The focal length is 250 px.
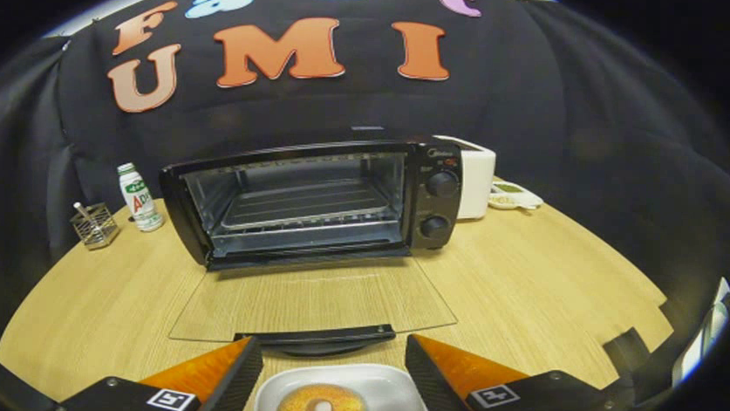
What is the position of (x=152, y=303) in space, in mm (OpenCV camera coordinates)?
(-306, 125, 240)

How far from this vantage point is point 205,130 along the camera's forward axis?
73.5cm

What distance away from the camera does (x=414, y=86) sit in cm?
73.9

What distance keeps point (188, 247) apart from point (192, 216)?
0.059 m

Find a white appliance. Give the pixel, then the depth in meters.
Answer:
[475, 176], 0.437 meters

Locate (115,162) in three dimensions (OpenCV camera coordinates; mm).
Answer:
(-1021, -314, 640)

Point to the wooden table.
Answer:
[535,285]

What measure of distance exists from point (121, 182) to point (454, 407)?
661mm

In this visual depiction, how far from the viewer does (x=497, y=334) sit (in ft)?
0.792

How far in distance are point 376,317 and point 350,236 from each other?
130 millimetres

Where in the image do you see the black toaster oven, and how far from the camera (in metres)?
(432, 159), 0.301 metres

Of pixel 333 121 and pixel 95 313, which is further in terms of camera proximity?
pixel 333 121

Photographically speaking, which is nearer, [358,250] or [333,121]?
[358,250]

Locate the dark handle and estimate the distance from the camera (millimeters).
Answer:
[315, 336], 216 millimeters

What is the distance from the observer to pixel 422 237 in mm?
355

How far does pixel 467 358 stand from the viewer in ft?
0.332

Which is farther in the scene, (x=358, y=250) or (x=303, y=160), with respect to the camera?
(x=358, y=250)

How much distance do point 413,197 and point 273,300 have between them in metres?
0.225

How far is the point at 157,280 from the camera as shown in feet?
0.940

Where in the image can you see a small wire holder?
[95, 226]

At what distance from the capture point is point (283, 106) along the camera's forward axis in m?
0.751

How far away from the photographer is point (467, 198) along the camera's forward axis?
1.532ft

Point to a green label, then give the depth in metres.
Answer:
(140, 198), 0.401 metres
